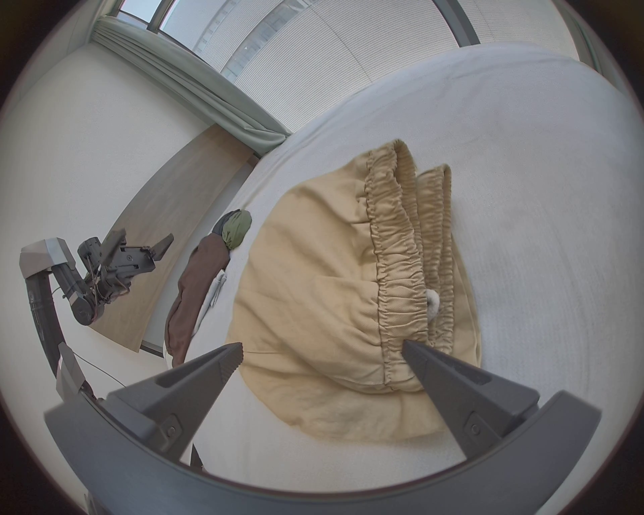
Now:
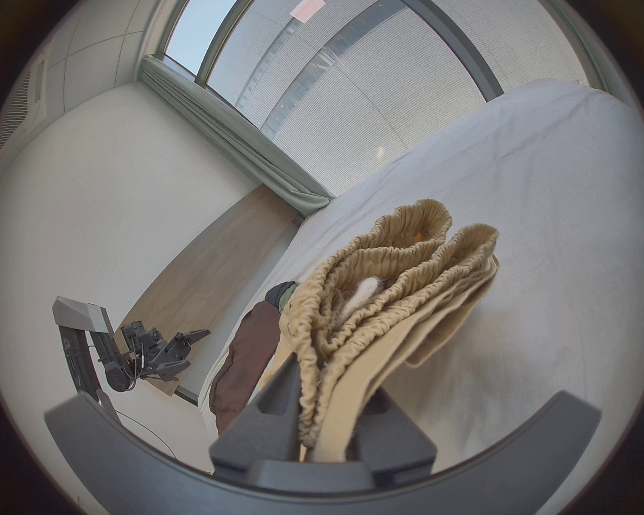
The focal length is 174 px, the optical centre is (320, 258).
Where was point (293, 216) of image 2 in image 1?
[249, 155]
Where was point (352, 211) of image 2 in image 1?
[303, 141]
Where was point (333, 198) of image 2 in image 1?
[290, 135]
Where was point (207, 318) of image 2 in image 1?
[162, 265]
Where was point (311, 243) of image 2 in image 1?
[261, 177]
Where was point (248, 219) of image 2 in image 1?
[199, 160]
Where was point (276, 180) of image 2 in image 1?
[230, 118]
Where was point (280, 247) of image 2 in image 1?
[235, 189]
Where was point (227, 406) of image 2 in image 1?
[177, 341]
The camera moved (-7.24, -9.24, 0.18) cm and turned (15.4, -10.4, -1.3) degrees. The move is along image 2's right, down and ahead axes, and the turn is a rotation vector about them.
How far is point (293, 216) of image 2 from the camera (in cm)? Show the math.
In image 1: (249, 155)
Lens distortion: too large to triangulate
Estimated depth ≈ 138.9 cm
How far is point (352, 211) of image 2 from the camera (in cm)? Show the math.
In image 1: (303, 141)
Lens distortion: too large to triangulate
Estimated depth ≈ 73.6 cm
